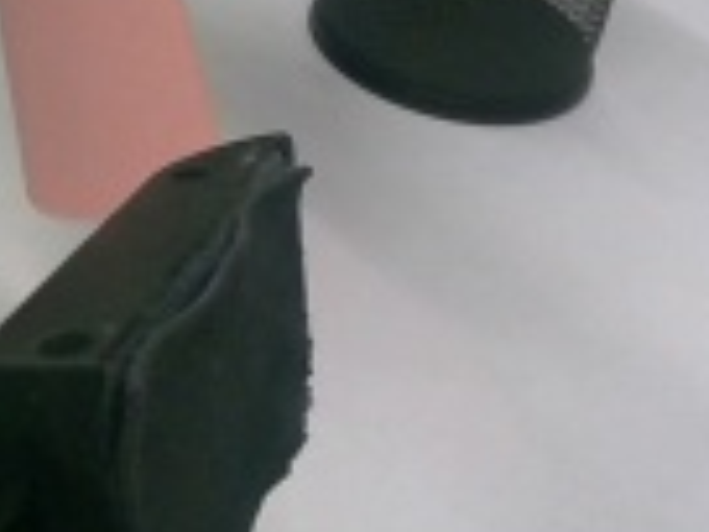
[request] camera to pixel (539, 336) distance pls
(A) 11 cm
(B) 24 cm
(C) 51 cm
(D) 107 cm
[reply] B
[request] Report the depth value at pixel (612, 498).
(A) 44 cm
(B) 10 cm
(C) 91 cm
(D) 21 cm
[reply] D
[request] What is the distance between the camera and pixel (466, 164)?
(A) 18 cm
(B) 75 cm
(C) 46 cm
(D) 29 cm
[reply] D
[request] How far off is pixel (75, 513) from whoever took this picture?
(A) 4 cm
(B) 7 cm
(C) 11 cm
(D) 3 cm
[reply] B
[request] Depth estimate for pixel (695, 524), please.
(A) 33 cm
(B) 21 cm
(C) 13 cm
[reply] B
